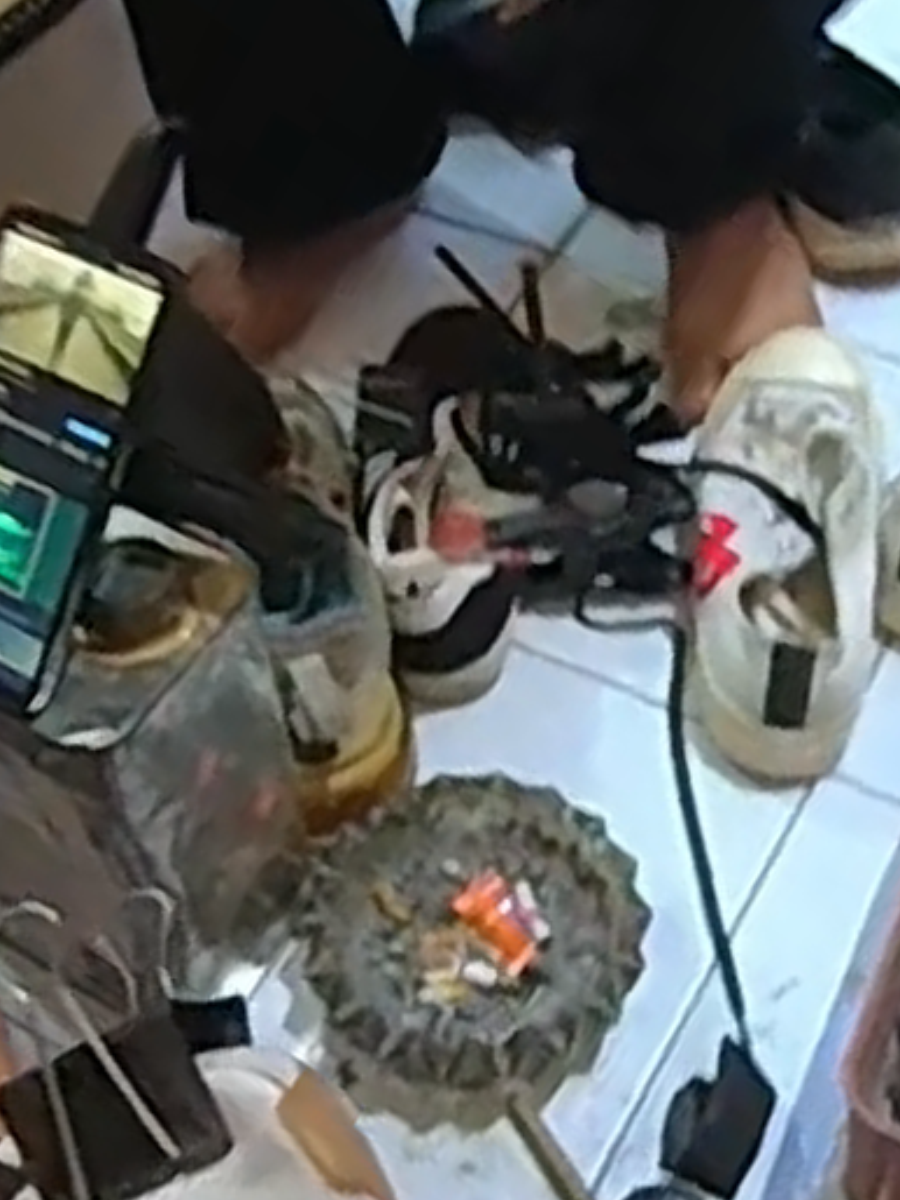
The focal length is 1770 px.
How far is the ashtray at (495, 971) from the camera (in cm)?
78.6
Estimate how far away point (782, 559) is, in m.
0.868
